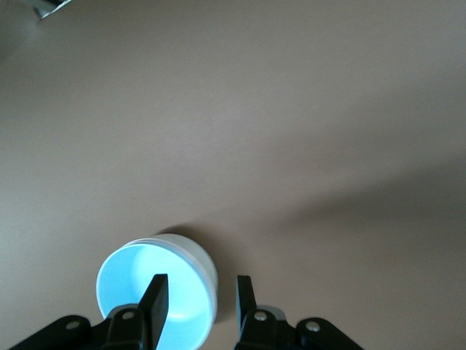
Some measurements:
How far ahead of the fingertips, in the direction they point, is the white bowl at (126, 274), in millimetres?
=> Around 141 millimetres to go.
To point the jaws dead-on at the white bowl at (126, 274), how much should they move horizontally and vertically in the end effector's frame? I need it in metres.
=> The gripper should go 0.089 metres to the left and 0.051 metres down.
